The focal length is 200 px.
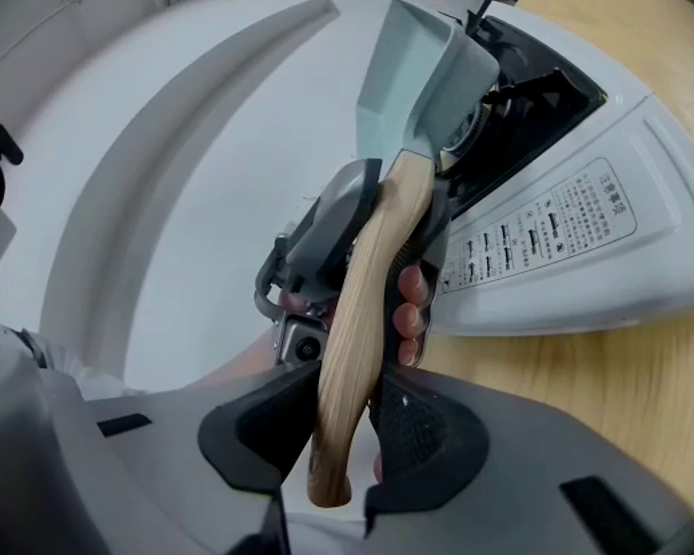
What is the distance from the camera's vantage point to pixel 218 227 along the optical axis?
41.8 cm

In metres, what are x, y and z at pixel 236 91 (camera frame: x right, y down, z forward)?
(-0.404, -0.681, 0.508)

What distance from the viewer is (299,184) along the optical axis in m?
0.485

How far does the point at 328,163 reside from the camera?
1.700 feet

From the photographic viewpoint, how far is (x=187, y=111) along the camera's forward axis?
1.387ft

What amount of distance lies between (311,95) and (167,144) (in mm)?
525

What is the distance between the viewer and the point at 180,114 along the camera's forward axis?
0.402 metres

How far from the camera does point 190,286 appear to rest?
38.0cm

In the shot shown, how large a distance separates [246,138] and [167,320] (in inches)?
21.23

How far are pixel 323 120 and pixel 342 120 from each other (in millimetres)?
65

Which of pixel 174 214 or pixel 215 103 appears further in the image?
pixel 215 103

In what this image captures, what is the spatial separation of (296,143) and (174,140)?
40.0cm

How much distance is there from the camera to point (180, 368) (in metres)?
0.341

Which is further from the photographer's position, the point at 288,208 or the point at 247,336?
the point at 288,208

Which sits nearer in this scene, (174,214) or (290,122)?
(174,214)

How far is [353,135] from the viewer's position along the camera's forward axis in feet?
1.838

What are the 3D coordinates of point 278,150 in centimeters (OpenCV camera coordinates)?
(-19.5, -36.3, 49.3)
